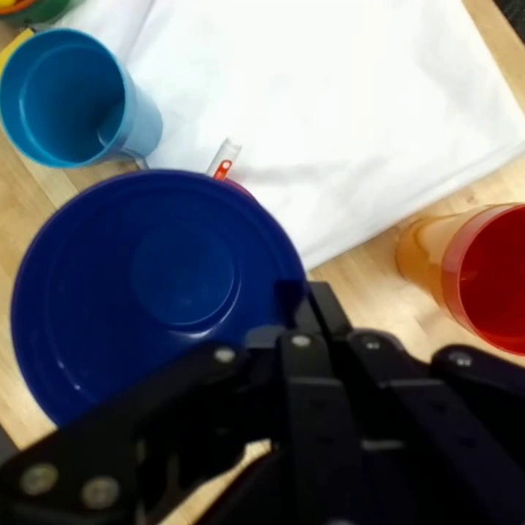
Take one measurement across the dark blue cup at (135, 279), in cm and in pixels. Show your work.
Real size ≈ 9.5 cm
Endpoints: (11, 336), (271, 217)
Size in the image = sqrt((271 - 11)^2 + (336 - 217)^2) = 286 px
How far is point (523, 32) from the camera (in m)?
1.405
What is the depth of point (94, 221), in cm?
19.2
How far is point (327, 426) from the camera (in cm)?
9.0
